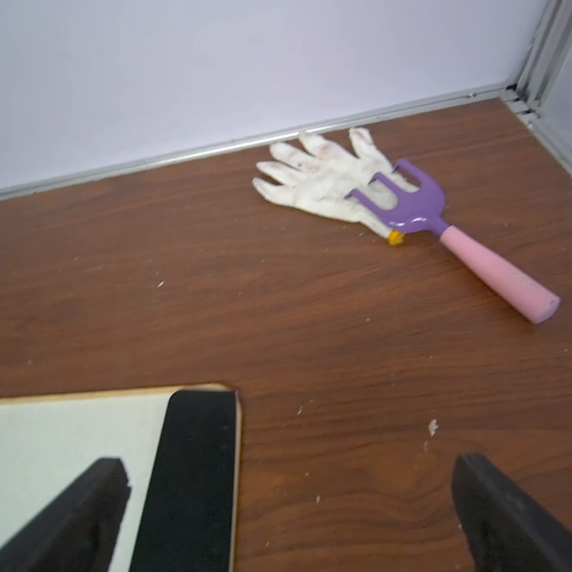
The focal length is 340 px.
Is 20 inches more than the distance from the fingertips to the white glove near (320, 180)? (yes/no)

yes

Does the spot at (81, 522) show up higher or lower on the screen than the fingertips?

lower

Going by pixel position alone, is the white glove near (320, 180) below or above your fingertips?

above

